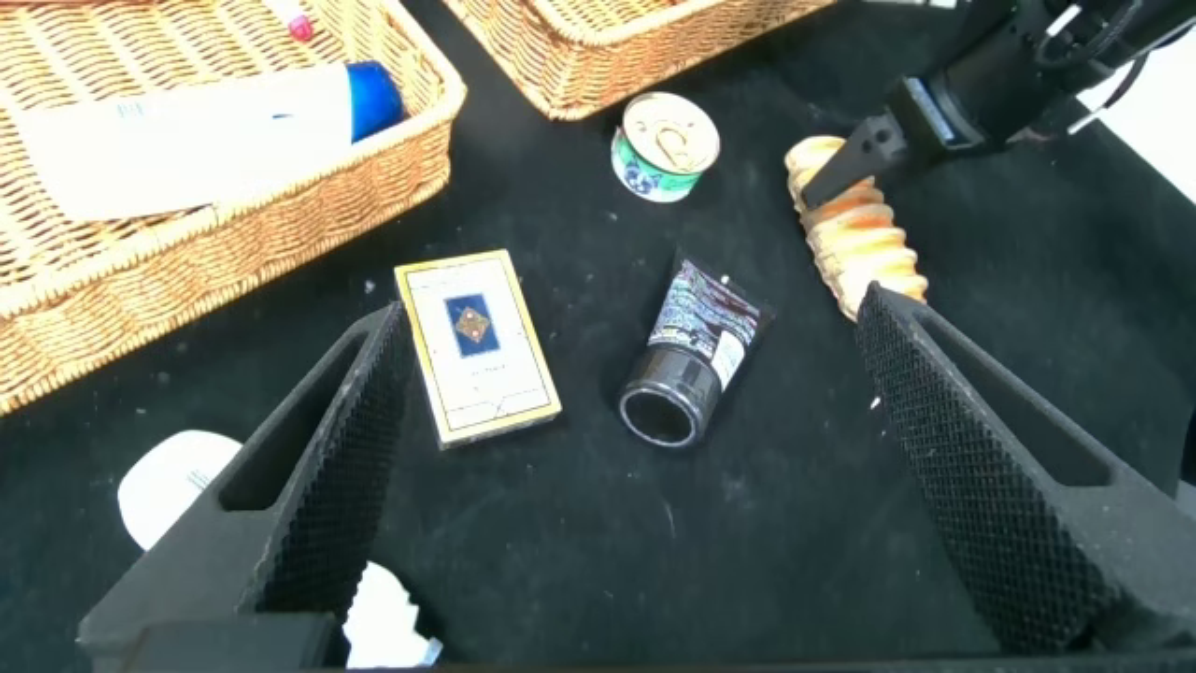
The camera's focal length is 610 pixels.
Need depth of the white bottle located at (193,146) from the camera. Looks like 28.3 centimetres.
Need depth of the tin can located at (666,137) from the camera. Looks like 37.5 centimetres.
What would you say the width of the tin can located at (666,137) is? About 5.9 centimetres, judging by the image.
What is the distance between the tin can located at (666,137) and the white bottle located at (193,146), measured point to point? They're about 25.5 centimetres apart.
